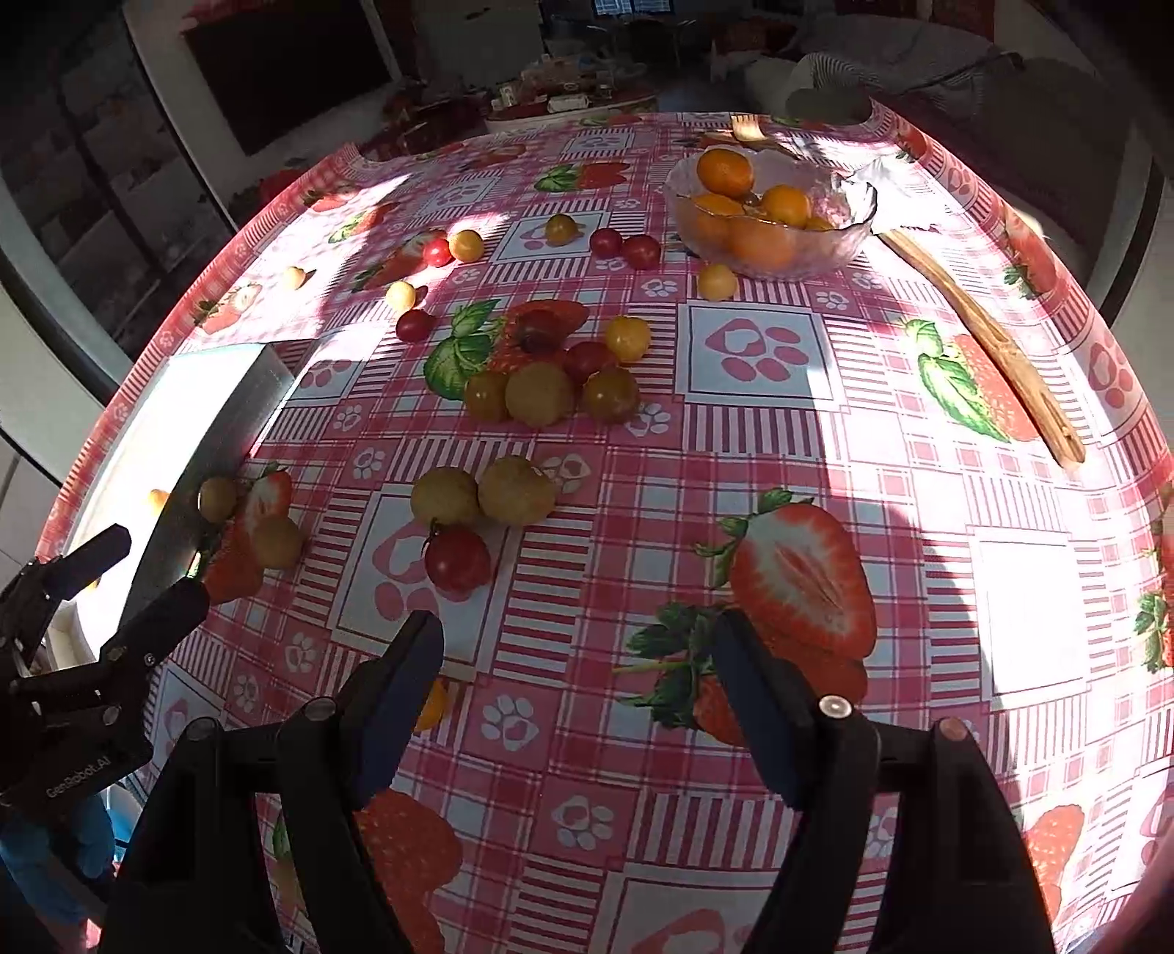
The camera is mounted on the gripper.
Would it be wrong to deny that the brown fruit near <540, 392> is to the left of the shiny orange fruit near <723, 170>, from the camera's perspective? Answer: yes
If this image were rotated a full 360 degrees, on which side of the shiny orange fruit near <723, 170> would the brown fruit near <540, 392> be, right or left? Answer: left
